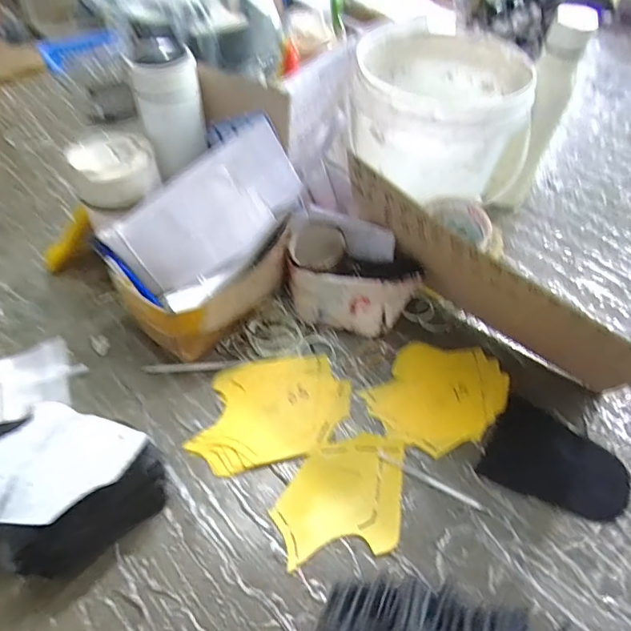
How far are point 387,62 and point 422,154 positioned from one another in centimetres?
16.4

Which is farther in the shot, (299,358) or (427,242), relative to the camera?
(299,358)

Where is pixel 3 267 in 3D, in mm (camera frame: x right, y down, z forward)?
(-381, -59, 580)

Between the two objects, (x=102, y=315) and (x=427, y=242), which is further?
(x=102, y=315)

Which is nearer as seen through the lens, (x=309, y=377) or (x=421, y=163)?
(x=309, y=377)

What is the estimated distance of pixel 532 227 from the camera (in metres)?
0.669

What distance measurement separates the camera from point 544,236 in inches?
26.00

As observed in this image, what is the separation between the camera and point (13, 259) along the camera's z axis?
588mm

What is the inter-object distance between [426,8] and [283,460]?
1.109 meters

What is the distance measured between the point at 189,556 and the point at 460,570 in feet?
0.742

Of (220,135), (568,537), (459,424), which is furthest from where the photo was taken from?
(220,135)

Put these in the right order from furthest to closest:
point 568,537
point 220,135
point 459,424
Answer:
1. point 220,135
2. point 459,424
3. point 568,537

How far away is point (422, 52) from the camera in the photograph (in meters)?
0.648

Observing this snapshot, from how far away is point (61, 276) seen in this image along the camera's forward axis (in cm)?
57.6

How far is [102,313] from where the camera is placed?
1.805 feet

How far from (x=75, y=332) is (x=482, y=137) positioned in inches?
19.42

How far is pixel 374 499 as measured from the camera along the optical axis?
0.430 meters

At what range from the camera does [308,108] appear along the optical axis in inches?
22.20

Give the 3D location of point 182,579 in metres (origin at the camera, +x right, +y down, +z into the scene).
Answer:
(-0.108, 0.214, 0.385)

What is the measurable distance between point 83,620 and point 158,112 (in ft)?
1.494

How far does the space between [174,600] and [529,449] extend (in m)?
0.345

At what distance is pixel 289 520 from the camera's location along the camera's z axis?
41.6cm

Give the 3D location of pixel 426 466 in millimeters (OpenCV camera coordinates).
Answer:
(105, 143, 451)
